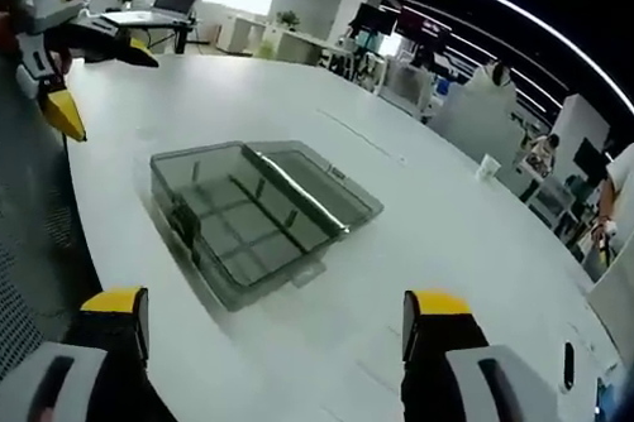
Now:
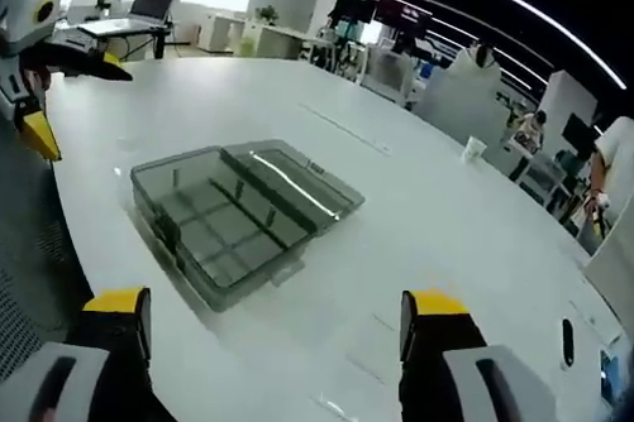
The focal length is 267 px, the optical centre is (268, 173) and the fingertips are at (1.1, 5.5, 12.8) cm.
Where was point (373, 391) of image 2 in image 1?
[384, 401]
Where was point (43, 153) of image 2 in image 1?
[66, 132]
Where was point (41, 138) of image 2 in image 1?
[66, 116]
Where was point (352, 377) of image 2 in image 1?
[365, 386]
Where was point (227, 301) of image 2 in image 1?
[243, 300]
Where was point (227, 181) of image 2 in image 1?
[247, 178]
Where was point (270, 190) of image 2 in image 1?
[291, 190]
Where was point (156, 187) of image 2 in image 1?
[175, 178]
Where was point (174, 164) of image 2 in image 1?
[194, 156]
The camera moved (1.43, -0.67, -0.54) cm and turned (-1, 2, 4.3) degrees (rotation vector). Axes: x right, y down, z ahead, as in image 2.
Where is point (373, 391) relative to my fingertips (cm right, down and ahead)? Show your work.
In image 1: (384, 401)
Lens distortion: too large to triangulate
Depth ≈ 15.4 cm
Right of the camera ≈ 8.8 cm
Down from the camera ≈ 18.3 cm
From the fingertips = (right, down, depth) - fingertips = (8.8, 18.3, 15.4) - (1.1, 5.5, 12.8) = (7.7, 12.8, 2.6) cm
If I closed now, would that point be between the fingertips? no
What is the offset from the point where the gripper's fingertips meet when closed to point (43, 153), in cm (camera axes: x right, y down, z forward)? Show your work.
In image 1: (66, 132)
Lens distortion: too large to triangulate
Depth ≈ 16.3 cm
Right of the camera ≈ -18.7 cm
Down from the camera ≈ -1.6 cm
From the fingertips = (right, down, depth) - fingertips = (-18.7, -1.6, 16.3) - (1.1, 5.5, 12.8) = (-19.8, -7.1, 3.5) cm
If I closed now, would that point be between the fingertips? no
